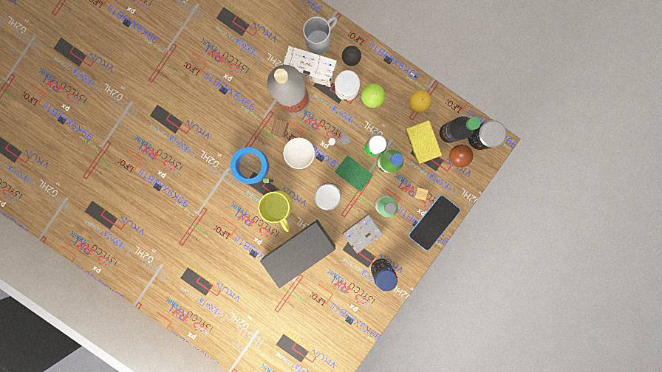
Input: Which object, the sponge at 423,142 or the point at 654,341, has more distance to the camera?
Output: the point at 654,341
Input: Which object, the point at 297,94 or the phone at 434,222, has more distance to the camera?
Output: the phone at 434,222
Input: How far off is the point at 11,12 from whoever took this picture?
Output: roughly 128 centimetres
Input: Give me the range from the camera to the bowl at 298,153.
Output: roughly 127 centimetres
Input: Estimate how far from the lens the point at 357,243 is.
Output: roughly 125 centimetres
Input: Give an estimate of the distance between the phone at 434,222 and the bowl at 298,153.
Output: roughly 45 centimetres
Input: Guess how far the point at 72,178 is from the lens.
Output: roughly 128 centimetres
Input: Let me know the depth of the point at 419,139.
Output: roughly 124 centimetres
